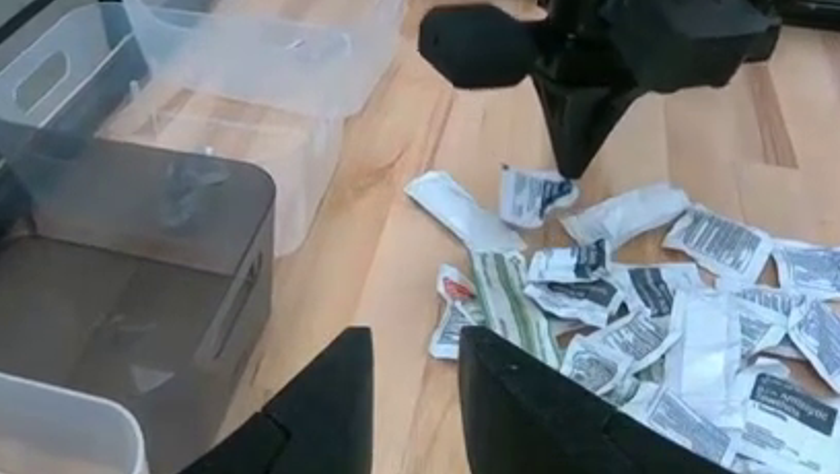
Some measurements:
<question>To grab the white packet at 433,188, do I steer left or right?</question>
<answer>Right</answer>
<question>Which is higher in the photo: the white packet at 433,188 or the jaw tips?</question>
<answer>The white packet at 433,188</answer>
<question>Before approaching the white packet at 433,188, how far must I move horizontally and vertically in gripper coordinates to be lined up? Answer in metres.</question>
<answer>0.04 m right and 0.06 m down</answer>
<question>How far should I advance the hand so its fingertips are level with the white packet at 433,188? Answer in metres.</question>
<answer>About 0.34 m</answer>
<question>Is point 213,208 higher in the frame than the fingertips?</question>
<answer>Yes</answer>
